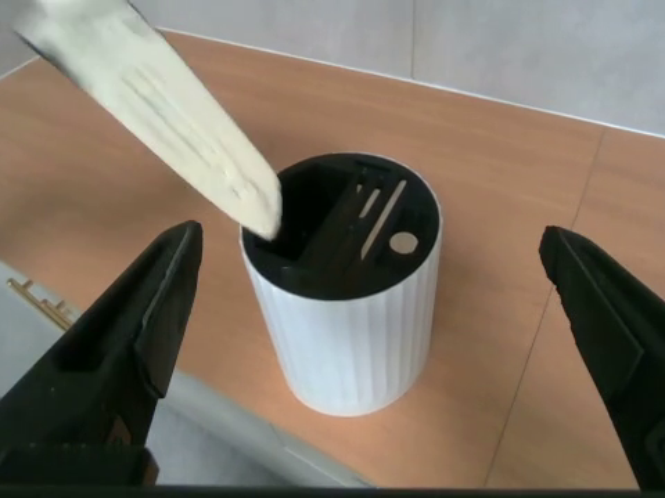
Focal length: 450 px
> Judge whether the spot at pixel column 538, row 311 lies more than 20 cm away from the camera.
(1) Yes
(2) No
1
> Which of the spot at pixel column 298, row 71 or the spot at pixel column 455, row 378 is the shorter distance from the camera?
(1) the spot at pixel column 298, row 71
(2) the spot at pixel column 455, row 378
2
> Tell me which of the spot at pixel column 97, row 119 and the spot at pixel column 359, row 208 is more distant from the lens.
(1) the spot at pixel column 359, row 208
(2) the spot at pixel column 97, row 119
2
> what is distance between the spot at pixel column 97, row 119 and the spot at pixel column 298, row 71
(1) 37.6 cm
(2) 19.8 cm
1
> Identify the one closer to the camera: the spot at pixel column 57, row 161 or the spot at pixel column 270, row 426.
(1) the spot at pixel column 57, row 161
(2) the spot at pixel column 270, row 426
2
